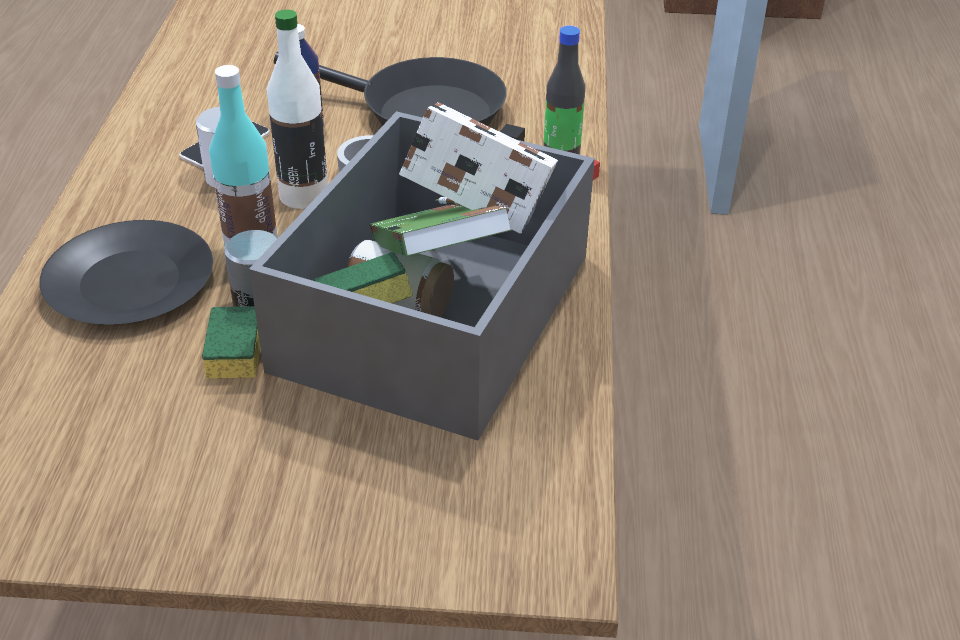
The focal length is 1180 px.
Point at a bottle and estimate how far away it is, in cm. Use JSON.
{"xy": [565, 96], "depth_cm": 179.9}
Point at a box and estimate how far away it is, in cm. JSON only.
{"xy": [477, 165], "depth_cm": 150.7}
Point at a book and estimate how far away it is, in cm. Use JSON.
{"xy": [438, 228], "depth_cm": 144.8}
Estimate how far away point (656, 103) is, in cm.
359.4
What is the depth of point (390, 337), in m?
1.388
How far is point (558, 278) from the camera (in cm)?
159.8
